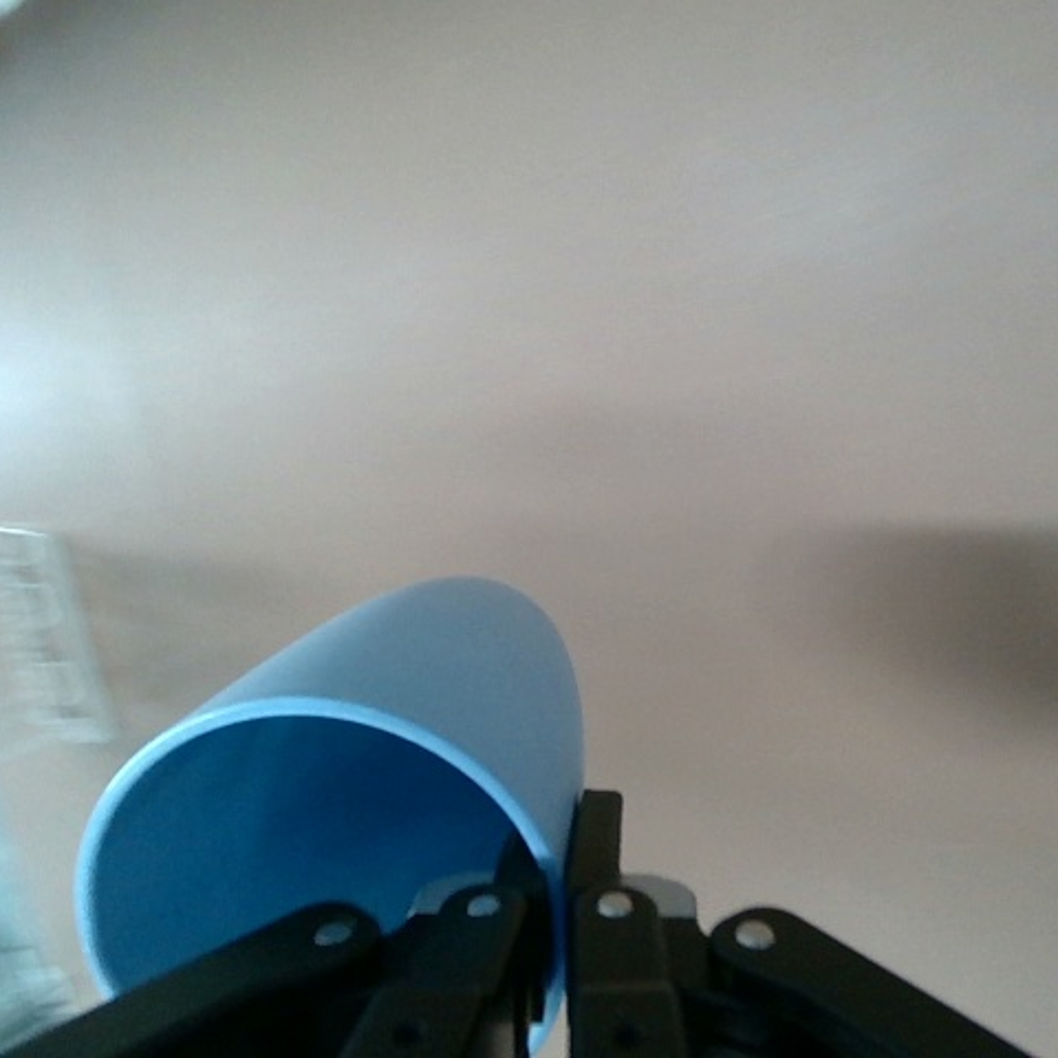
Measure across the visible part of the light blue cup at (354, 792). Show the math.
Real size ≈ 6.9 cm
Edge pixels: (129, 762), (570, 822)
Size in pixels = √((570 − 129)² + (822 − 762)²) = 445 px
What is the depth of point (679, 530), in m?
0.385
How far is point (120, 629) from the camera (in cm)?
79.0
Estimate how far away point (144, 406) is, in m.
0.650
